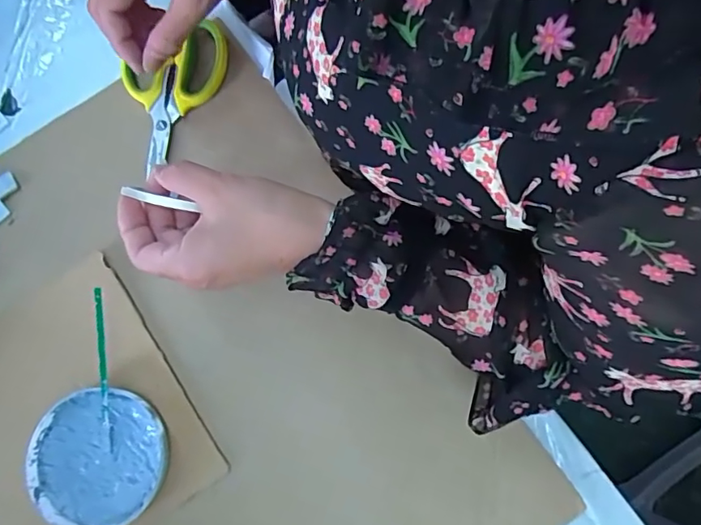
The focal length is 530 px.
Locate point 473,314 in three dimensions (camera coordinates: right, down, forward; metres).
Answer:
(0.072, 0.030, 0.319)

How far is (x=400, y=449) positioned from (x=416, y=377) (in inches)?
2.23

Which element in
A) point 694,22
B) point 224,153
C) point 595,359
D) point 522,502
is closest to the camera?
point 694,22

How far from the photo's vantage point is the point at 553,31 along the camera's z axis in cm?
14.3

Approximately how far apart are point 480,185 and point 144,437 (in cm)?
33.2

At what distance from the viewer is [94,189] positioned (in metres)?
0.478

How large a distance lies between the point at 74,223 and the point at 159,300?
0.115 meters

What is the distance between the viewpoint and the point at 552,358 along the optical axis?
302 mm

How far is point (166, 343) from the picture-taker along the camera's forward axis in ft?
1.380

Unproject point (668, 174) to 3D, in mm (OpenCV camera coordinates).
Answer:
(87, -24, 147)

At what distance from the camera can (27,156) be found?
0.463m

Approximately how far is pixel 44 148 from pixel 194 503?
0.331 meters

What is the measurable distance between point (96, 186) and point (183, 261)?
0.222 meters

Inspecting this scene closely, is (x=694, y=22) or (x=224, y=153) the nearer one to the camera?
(x=694, y=22)

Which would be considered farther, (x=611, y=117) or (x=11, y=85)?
(x=11, y=85)

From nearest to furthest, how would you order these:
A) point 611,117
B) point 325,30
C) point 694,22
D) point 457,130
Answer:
point 694,22 < point 611,117 < point 457,130 < point 325,30

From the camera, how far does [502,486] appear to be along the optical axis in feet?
1.349

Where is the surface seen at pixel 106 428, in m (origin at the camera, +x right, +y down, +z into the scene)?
(-0.187, 0.126, 0.410)

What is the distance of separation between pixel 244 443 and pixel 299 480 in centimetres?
5.2

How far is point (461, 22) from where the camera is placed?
0.167 metres

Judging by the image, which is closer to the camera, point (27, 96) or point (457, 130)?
point (457, 130)

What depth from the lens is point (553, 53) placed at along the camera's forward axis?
14.8 cm

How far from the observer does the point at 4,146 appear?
1.529 ft
